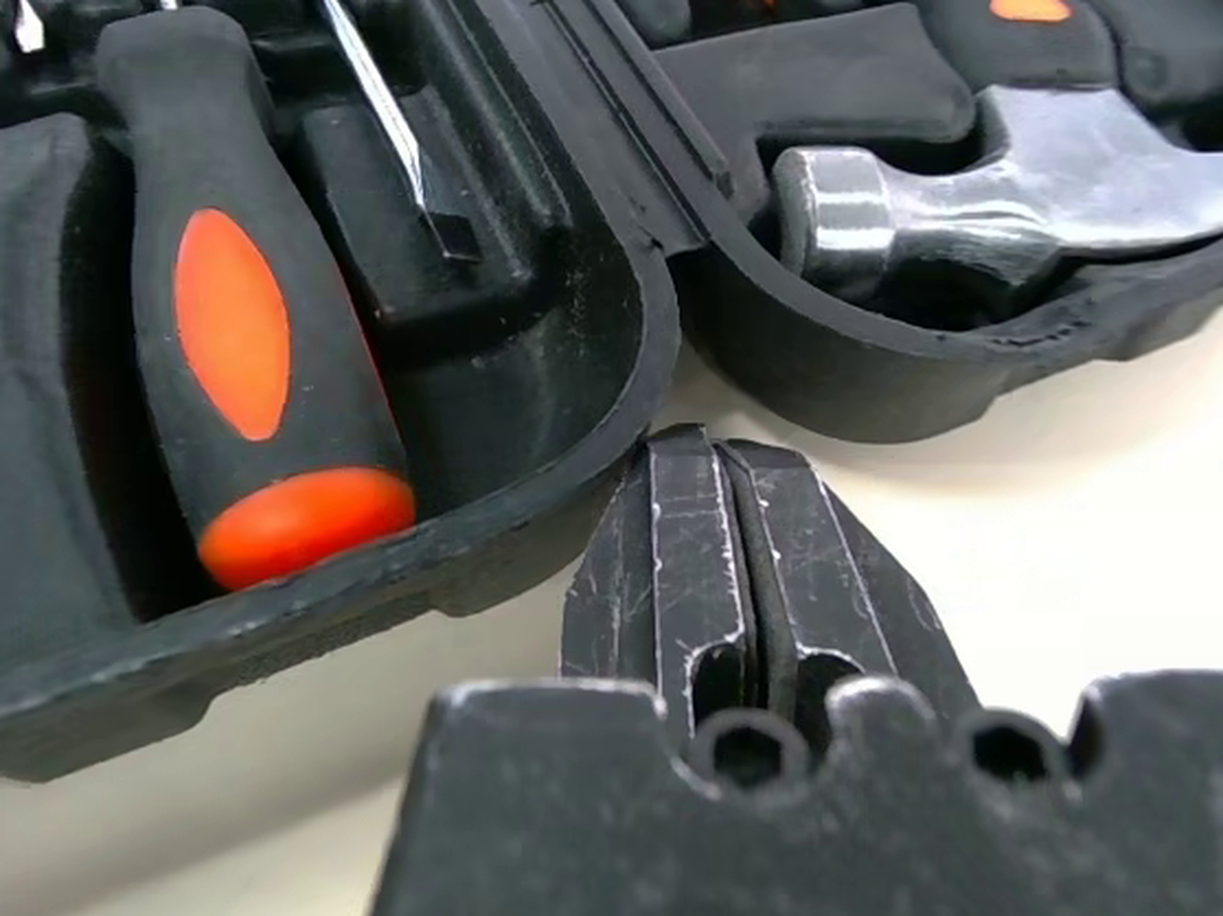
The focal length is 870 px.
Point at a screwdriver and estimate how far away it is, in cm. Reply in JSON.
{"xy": [264, 395], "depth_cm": 9.8}
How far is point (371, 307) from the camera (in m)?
0.120
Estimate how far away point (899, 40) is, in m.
0.144
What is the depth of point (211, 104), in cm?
12.0
